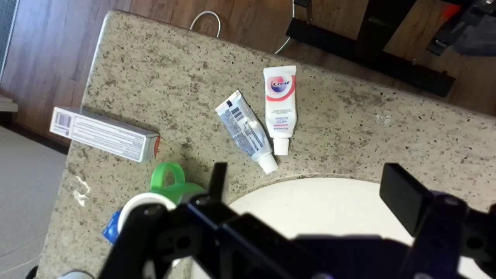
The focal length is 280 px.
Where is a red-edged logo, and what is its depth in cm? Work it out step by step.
Position in the image: (279, 86)
Edges: (267, 88), (294, 88)
Span in the image = 294 − 267 = 27 px
Real span ≈ 3.1 cm
Depth = focal length × real span ÷ span in the image = 280 × 3.1 ÷ 27 = 32.1 cm
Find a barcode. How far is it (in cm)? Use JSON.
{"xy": [237, 114], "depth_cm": 33.3}
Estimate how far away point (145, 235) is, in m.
0.093
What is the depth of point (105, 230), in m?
0.369
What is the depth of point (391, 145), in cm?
29.9
